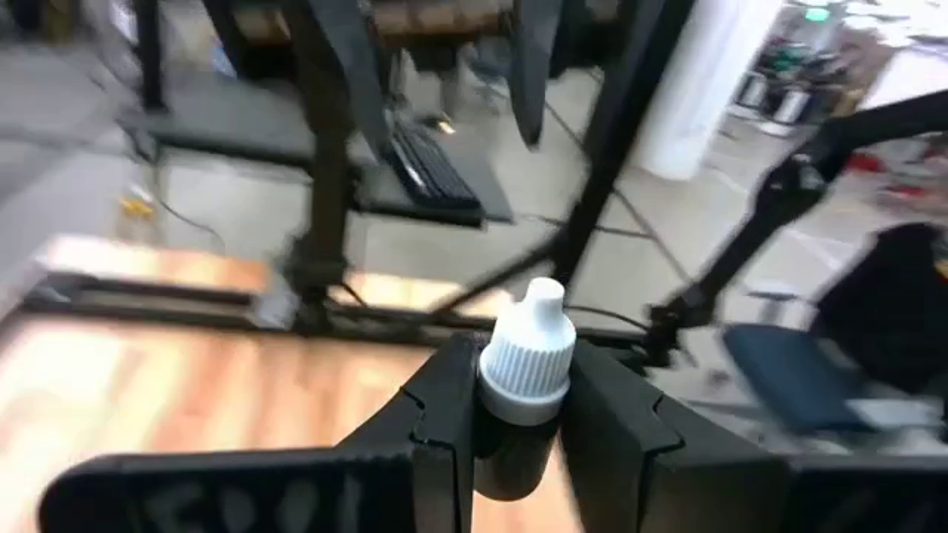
Measure the width of the small bottle seen at (525, 361) from the image.

Approximately 1.5 centimetres

Please report the distance between the lens and the dark vial.

Approximately 9.0 centimetres

